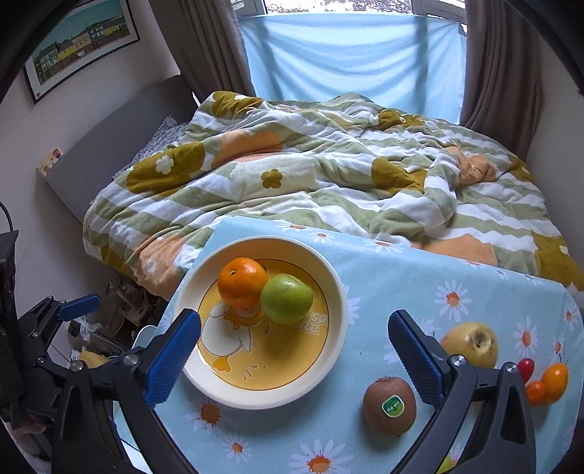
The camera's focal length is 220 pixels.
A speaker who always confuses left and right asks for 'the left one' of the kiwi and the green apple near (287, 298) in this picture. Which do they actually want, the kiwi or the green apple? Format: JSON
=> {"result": "the kiwi"}
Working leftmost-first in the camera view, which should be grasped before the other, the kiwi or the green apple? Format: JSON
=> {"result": "the green apple"}
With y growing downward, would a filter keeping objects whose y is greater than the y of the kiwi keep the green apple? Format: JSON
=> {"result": "no"}
